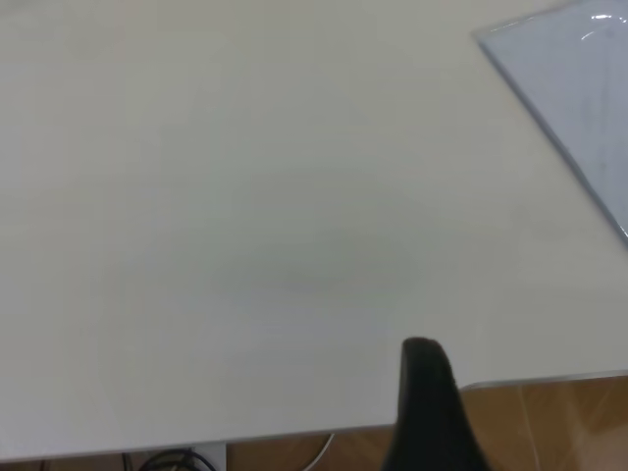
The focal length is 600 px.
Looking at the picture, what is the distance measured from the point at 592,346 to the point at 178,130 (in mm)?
401

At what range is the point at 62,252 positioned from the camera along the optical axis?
507mm

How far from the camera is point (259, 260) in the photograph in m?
0.504

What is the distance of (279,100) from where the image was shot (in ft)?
1.887

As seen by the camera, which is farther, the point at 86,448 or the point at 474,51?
the point at 474,51

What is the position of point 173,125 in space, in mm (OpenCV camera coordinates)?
(-137, -110, 562)

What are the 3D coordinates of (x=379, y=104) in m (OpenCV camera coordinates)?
(0.056, -0.132, 0.574)

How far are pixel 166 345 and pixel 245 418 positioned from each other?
8.6cm

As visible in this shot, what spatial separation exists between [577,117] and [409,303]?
0.815ft

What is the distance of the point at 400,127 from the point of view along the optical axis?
0.563 metres

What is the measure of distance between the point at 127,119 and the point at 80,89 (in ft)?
0.194

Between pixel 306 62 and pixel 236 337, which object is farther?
pixel 306 62

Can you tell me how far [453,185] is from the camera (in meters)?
0.536

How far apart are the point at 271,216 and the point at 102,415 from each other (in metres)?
0.205

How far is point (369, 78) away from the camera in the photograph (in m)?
0.587

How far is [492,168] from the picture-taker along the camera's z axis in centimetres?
54.3

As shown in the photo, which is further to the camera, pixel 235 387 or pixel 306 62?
pixel 306 62

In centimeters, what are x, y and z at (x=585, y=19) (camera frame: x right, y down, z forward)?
(26.8, -22.7, 61.6)

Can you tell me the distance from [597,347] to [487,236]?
0.121 m

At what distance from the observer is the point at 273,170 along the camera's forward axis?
0.542m

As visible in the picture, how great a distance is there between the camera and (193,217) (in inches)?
20.52
